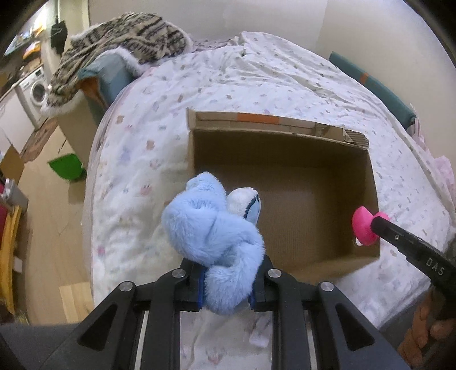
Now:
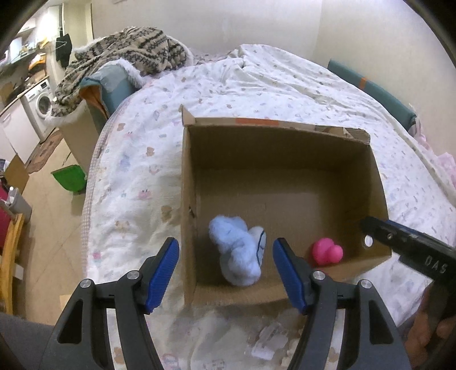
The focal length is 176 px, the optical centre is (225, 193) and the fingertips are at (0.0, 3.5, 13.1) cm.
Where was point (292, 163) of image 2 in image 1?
[290, 161]
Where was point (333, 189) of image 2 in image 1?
[328, 188]
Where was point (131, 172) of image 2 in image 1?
[132, 166]
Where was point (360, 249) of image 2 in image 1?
[350, 248]
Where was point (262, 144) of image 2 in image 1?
[263, 146]
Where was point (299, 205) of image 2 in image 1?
[295, 203]
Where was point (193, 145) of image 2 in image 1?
[197, 147]
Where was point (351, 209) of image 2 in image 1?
[344, 208]
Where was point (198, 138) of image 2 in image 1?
[202, 140]
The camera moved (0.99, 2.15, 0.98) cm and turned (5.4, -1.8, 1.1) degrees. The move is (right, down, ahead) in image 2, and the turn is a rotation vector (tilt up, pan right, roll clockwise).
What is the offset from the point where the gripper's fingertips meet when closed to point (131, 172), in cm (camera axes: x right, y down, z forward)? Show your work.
In image 1: (132, 166)
Lens distortion: large, but it mostly cancels out here
Without the rotation = (132, 166) rotated by (-5.4, 1.8, -1.1) degrees = (139, 185)
Parallax in y = 185 - 172 = 13 px
Pixels from centre = 185 - 193 = -8 px
Depth = (focal length * move down - pixels from centre * move ahead) / parallax = (176 * 2.15 - (-8) * 0.98) / 13 = (378.4 - (-7.84)) / 13 = 386.24 / 13 = 29.7 cm
Right of the camera ~ -17.9 cm
Down from the camera ~ -4.0 cm
Offset = (right, down, depth) - fingertips = (-17.9, -4.0, 29.7) - (0.0, 3.5, 13.1) = (-17.9, -7.5, 16.6) cm
Between the fingers? no
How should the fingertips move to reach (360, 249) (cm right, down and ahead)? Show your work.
In image 1: (350, 248)
Lens distortion: too large to triangulate
Estimated depth ~ 22.7 cm
Right of the camera ~ 23.4 cm
Down from the camera ~ 9.7 cm
Offset = (right, down, depth) - fingertips = (23.4, 9.7, 22.7) - (0.0, 3.5, 13.1) = (23.4, 6.2, 9.6) cm
Between the fingers? no
